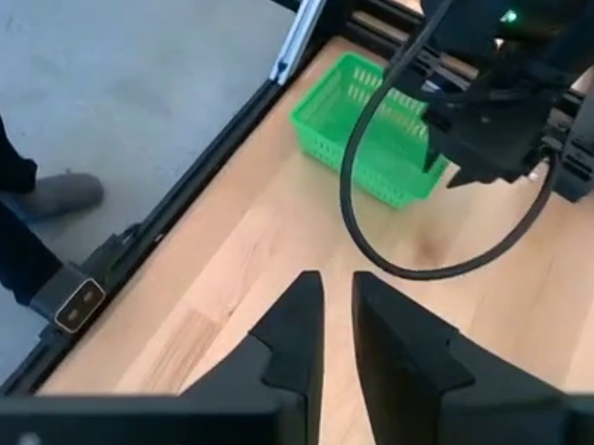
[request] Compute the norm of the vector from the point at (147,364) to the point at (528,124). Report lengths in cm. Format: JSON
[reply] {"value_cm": 35.4}
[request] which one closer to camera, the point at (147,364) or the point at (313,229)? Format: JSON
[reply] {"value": "point at (147,364)"}
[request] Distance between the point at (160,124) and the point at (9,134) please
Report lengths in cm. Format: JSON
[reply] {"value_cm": 44.5}
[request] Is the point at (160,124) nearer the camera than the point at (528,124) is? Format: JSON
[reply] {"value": false}
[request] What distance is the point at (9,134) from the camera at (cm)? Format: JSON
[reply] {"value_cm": 139.3}
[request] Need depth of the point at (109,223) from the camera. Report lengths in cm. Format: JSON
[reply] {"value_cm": 130.7}
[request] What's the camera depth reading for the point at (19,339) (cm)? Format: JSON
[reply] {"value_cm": 117.4}
